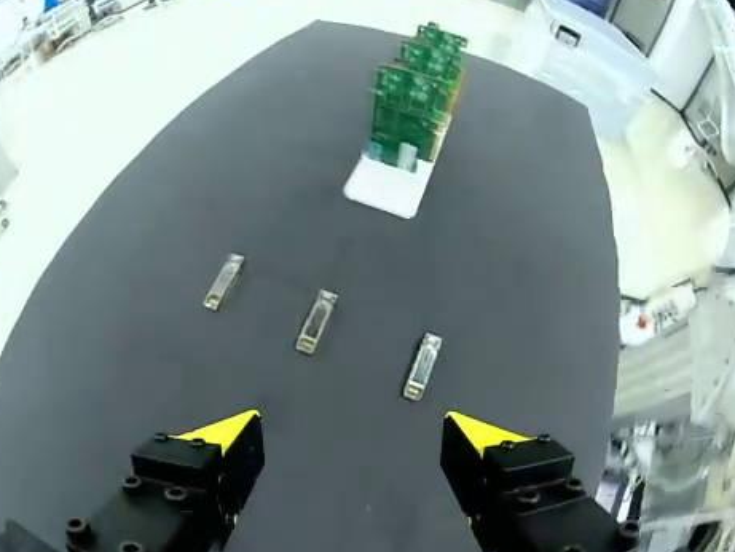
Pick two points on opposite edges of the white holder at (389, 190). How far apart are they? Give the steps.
True size ≈ 8.3 cm
Opposite edges: (355, 168), (423, 191)
Apparent size = √((423 - 355)² + (191 - 168)²) = 72 px
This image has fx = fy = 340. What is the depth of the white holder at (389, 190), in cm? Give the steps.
Distance from the camera = focal length · true size / apparent size = 340 · 8.3 / 72 = 39.2 cm
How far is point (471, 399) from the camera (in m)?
0.272
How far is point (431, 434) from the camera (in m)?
0.257
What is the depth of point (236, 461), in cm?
8.0
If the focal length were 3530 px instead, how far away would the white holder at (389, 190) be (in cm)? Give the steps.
Distance from the camera = focal length · true size / apparent size = 3530 · 8.3 / 72 = 406.9 cm
